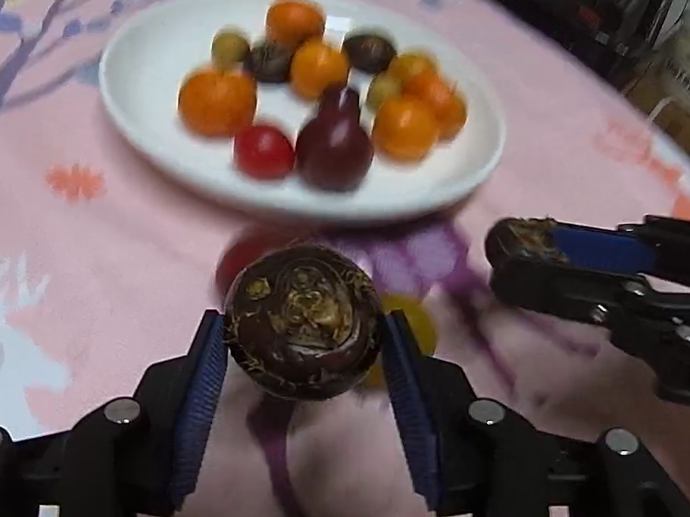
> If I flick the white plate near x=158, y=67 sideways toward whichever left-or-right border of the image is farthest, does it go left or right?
right
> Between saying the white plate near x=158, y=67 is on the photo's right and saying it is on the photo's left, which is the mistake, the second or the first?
the first
